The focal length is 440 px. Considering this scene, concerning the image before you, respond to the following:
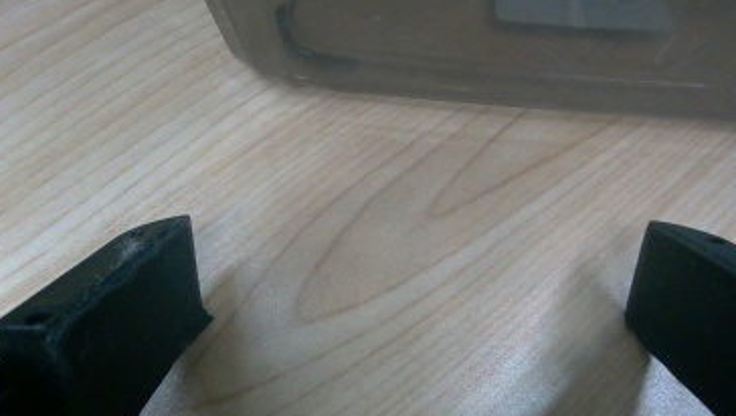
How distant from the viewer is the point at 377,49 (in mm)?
130

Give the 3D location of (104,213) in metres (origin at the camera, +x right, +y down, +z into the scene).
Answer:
(-0.065, 0.001, 0.109)

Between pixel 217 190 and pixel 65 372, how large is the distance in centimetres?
6.1

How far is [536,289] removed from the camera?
0.101 m

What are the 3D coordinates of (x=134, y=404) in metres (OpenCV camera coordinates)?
(-0.037, 0.031, 0.069)

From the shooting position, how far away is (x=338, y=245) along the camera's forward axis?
0.105m

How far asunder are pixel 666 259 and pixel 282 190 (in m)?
0.083

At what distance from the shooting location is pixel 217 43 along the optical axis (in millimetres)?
133

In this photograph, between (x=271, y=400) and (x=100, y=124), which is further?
(x=100, y=124)

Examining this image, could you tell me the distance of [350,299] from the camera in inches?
3.93

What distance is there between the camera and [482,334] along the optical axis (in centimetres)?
9.6

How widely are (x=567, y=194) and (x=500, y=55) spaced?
0.149 feet

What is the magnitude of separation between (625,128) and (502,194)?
42 millimetres

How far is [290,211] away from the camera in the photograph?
4.30 inches

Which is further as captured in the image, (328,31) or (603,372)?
(328,31)

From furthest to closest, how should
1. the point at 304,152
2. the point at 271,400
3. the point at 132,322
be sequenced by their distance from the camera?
1. the point at 304,152
2. the point at 271,400
3. the point at 132,322

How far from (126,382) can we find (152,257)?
0.065 feet

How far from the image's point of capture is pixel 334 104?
123mm

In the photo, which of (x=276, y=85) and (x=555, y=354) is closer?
(x=555, y=354)

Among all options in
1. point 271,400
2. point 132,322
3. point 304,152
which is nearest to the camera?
point 132,322

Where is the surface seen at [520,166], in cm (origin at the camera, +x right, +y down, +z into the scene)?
(4.0, -1.1, 11.5)

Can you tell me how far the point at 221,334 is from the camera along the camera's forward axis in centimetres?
9.6
